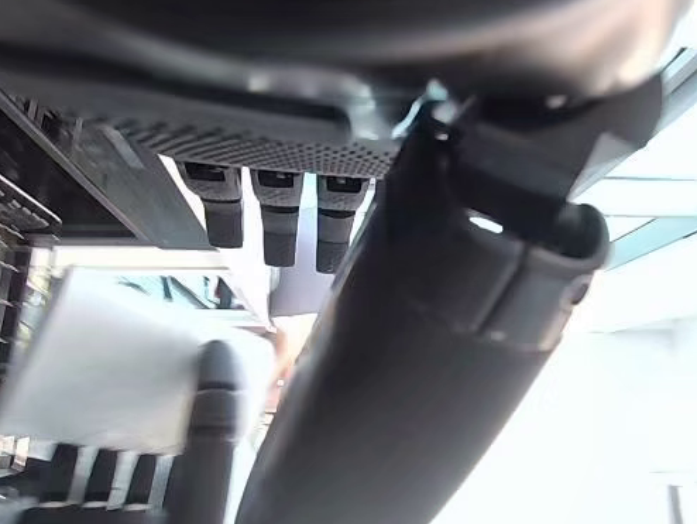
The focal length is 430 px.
Is it the case that the spot at pixel 174,377 lies farther from the camera than the spot at pixel 431,432? True or false?
=> True.
Is it the case that the spot at pixel 333,240 lies farther from the camera than the spot at pixel 119,122? True or false?
=> True.
Is it the case that the spot at pixel 212,489 lies farther from the camera than the spot at pixel 226,151? True or false?
=> True.
Give me the depth of the spot at pixel 68,271. I need it in cm.
=> 20.6 centimeters.
